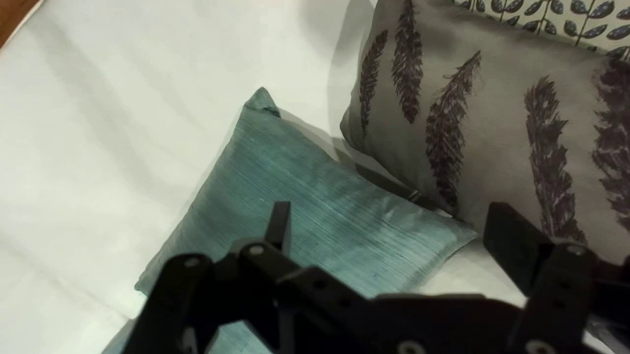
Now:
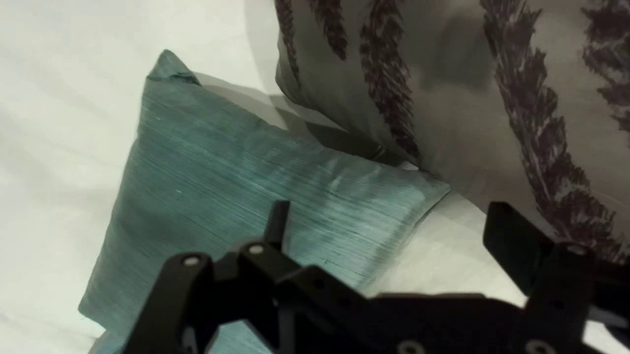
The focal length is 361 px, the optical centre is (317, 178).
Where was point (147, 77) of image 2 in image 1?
[245, 106]
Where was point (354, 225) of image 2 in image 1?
[401, 250]
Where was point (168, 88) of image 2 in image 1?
[261, 117]
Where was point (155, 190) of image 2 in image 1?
[240, 195]
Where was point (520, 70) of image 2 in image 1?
[548, 156]
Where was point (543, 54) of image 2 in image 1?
[565, 149]
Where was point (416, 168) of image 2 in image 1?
[450, 215]
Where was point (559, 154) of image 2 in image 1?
[568, 219]
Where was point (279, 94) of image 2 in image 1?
[340, 138]
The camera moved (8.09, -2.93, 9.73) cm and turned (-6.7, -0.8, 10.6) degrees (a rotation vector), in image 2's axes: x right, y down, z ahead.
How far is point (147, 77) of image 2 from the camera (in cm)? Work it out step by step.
Match in image 1: (245, 106)
Lens distortion: small
With the camera's turn undone = (245, 106) rotated by (6.7, 0.8, -10.6) degrees = (232, 76)
Shift in x = 232 - 147 = 85 px
Pixels from centre = 232 - 317 = -85 px
Depth = (focal length * move right - pixels from centre * move ahead) / shift = (361 * 8.09 - (-85) * 9.73) / 85 = (2920.49 - (-827.05)) / 85 = 3747.54 / 85 = 44.1 cm
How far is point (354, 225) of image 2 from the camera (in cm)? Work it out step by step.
Match in image 1: (401, 250)
Lens distortion: small
With the camera's turn undone = (401, 250) rotated by (6.7, 0.8, -10.6) degrees = (413, 190)
Shift in x = 413 - 354 = 59 px
Pixels from centre = 413 - 317 = 96 px
Depth = (focal length * move right - pixels from centre * move ahead) / shift = (361 * 8.09 - 96 * 9.73) / 59 = (2920.49 - 934.08) / 59 = 1986.41 / 59 = 33.7 cm
